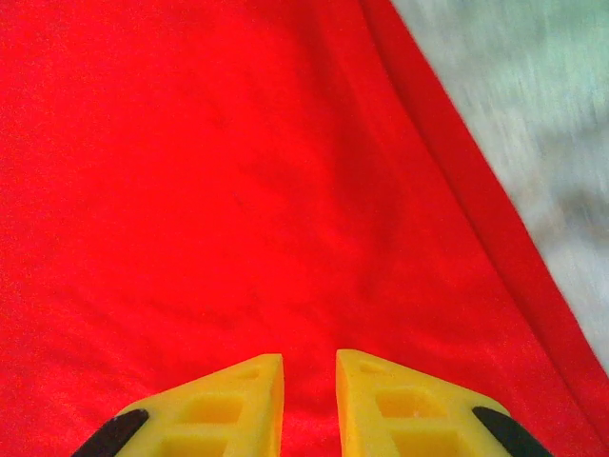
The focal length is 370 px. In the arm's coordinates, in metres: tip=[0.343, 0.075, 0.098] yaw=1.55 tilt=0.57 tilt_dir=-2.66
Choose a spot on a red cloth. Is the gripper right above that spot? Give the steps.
Red cloth: at (242, 180)
Where the gripper would land: (361, 314)
Offset right in the image ≈ -0.058 m
Offset up in the image ≈ 0.066 m
Image right, in the arm's axes = (cos(yaw), sin(yaw)) = (cos(1.55), sin(1.55)) = (0.021, 1.000)
Image up, in the arm's axes = (-sin(yaw), cos(yaw)) = (-1.000, 0.021)
Move = offset right × image right + offset up × image up = -0.058 × (0.021, 1.000) + 0.066 × (-1.000, 0.021) = (-0.067, -0.057) m
Target = tip + move = (0.343, 0.075) + (-0.067, -0.057) = (0.276, 0.018) m
Length of the move = √((-0.067)² + (-0.057)²) = 0.088 m
Lined up (within 0.02 m)? 0.088 ≥ 0.02, so no
